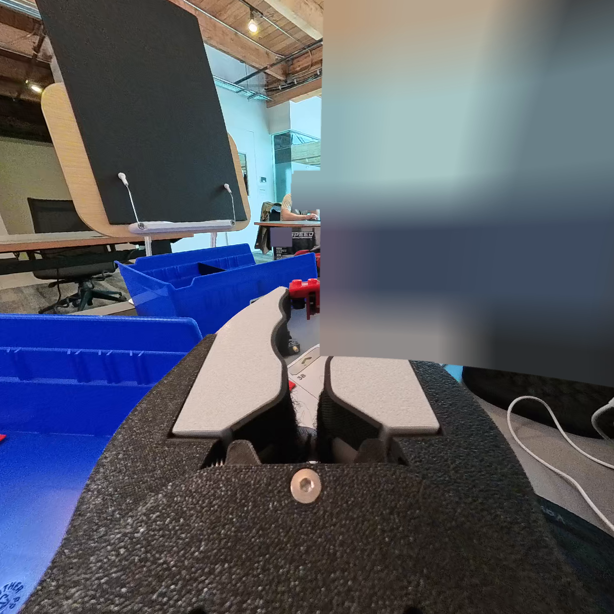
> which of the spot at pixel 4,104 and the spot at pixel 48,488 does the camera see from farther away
the spot at pixel 4,104
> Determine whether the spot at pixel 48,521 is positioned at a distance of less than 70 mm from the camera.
no
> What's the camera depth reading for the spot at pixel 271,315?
104 mm
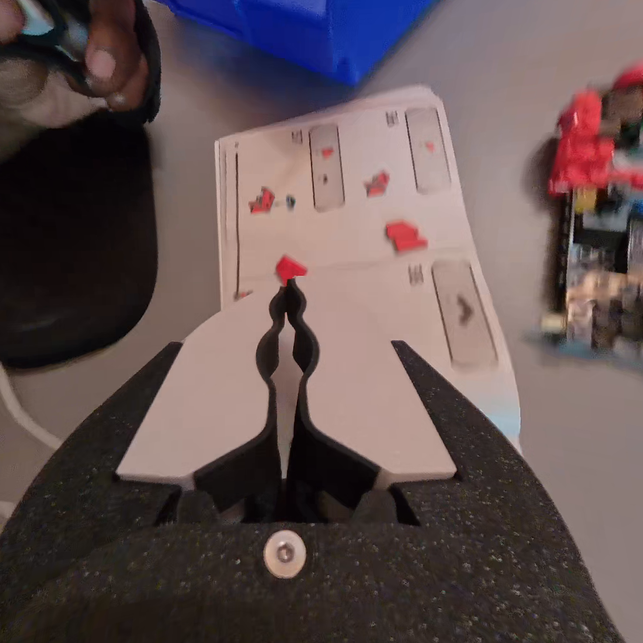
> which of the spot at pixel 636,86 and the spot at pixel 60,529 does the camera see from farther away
the spot at pixel 636,86
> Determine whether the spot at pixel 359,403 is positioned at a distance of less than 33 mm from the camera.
no
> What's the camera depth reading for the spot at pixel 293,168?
203 mm
